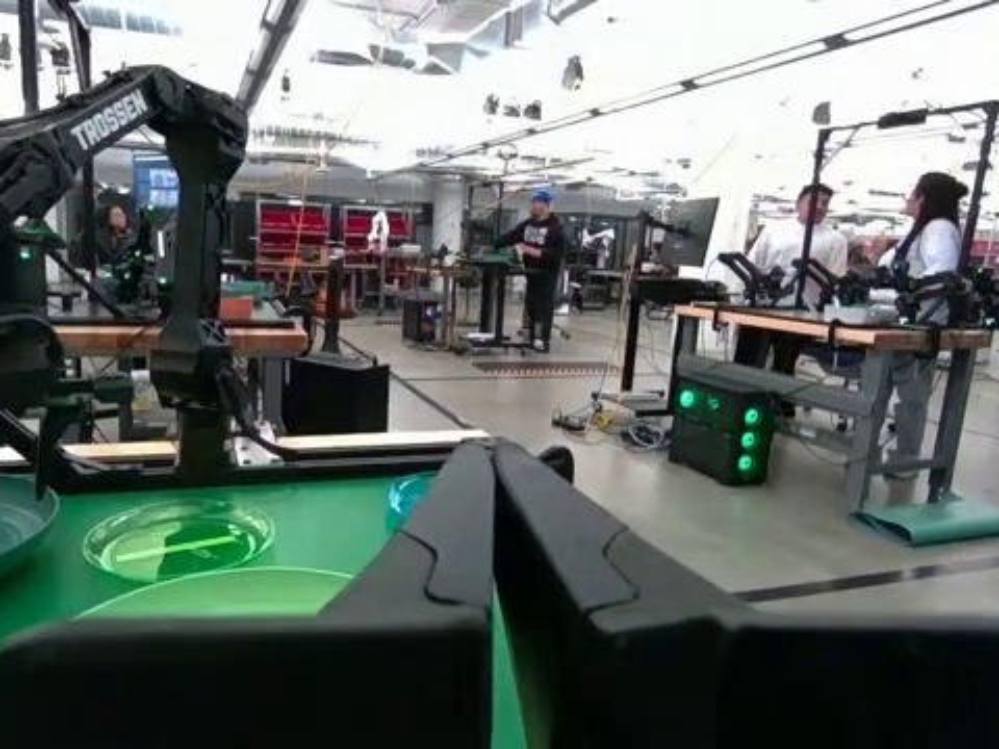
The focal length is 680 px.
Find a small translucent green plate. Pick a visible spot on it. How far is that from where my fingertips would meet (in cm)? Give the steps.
Where the fingertips would meet: pixel (480, 489), depth ~ 10.9 cm
Small translucent green plate: pixel (173, 539), depth ~ 58.2 cm
Forward = object depth - fingertip depth = 58.2 - 10.9 = 47.3 cm
Right of the fingertips ~ -21.8 cm
Down from the fingertips ~ 12.5 cm
Straight-line distance = sqrt(forward**2 + right**2 + down**2) = sqrt(47.3**2 + (-21.8)**2 + 12.5**2) = 53.6 cm
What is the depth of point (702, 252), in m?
3.74
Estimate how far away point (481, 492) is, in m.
0.09
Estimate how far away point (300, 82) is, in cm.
529.4
